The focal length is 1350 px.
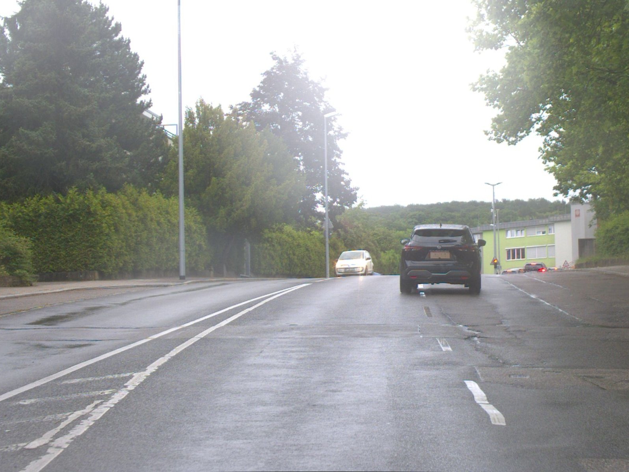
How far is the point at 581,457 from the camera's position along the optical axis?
8905mm

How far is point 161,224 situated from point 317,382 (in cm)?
3811

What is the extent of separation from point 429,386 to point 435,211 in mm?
17129

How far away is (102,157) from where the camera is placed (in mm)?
47983

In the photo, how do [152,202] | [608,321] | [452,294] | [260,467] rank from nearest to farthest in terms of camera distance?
1. [260,467]
2. [608,321]
3. [452,294]
4. [152,202]

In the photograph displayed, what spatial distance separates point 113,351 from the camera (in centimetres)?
1632

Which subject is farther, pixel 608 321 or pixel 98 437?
pixel 608 321

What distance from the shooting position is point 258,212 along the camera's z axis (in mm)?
62052

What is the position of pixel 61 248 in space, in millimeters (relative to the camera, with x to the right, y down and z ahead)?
(-8380, 412, 44543)

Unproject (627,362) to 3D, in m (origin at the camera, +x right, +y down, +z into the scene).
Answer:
(3.55, 1.42, 15.28)

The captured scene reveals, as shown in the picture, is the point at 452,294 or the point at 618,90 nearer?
the point at 452,294

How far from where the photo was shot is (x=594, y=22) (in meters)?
24.8

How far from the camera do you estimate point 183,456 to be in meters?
8.91

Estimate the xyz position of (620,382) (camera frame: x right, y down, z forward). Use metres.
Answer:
(3.04, 1.44, 13.41)

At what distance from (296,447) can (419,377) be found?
4.37m

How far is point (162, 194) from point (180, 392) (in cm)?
5009

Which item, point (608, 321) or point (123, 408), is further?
point (608, 321)

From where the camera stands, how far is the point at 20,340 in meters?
18.7

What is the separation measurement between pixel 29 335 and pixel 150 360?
4.67 meters

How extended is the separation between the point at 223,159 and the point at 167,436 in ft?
176

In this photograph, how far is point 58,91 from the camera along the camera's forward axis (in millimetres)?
47313

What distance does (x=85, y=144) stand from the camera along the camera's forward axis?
155 ft

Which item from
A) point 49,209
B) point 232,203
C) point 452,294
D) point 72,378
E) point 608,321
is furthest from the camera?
point 232,203
